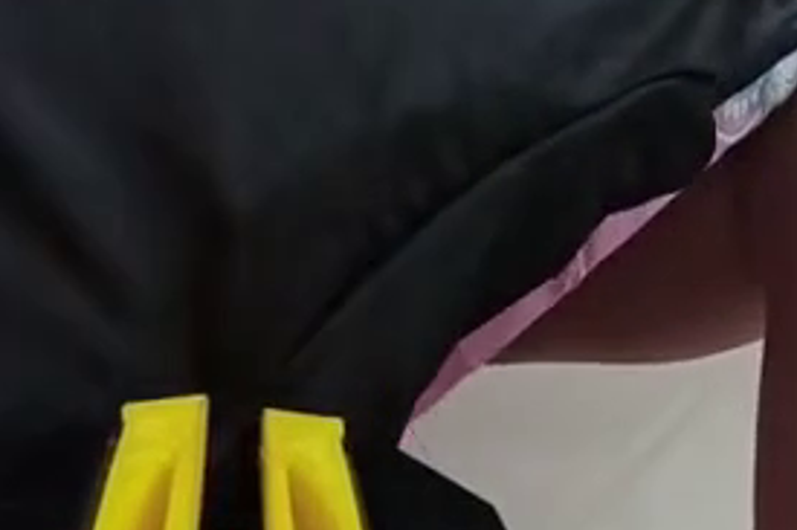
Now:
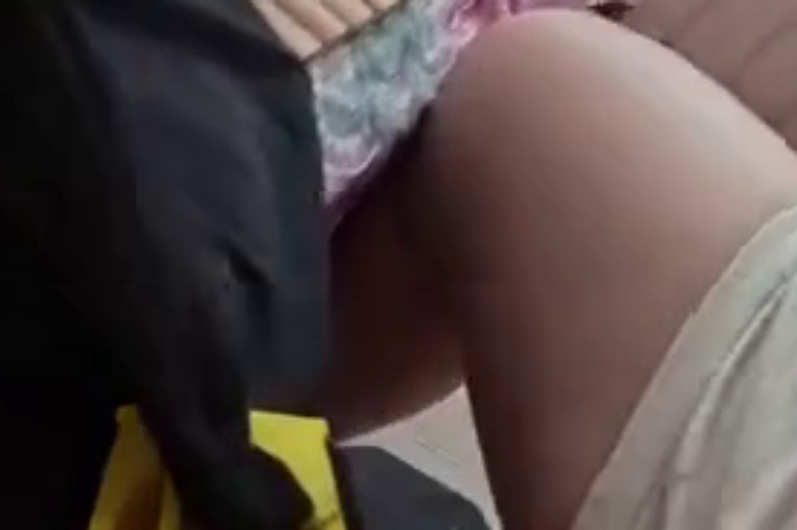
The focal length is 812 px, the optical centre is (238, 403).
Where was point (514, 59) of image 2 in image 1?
out of view
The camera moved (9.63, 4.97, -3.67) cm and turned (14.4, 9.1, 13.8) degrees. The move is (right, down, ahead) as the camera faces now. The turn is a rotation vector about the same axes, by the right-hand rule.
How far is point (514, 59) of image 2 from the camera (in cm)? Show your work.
Match in image 1: out of view, so can't triangulate
Estimated depth ≈ 47.9 cm
